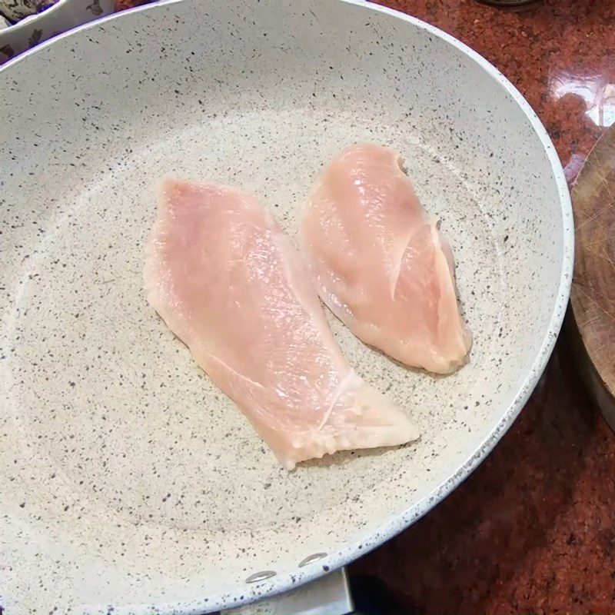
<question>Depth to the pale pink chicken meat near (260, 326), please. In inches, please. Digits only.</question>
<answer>15.9</answer>
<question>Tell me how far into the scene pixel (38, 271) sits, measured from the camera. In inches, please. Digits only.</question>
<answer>17.4</answer>
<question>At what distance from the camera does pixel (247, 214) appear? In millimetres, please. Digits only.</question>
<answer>425</answer>
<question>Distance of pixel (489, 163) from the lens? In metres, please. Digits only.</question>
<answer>0.421</answer>
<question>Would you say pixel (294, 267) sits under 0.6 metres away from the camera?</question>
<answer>yes</answer>
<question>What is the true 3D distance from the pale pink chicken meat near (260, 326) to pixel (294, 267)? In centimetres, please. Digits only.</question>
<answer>3.4</answer>
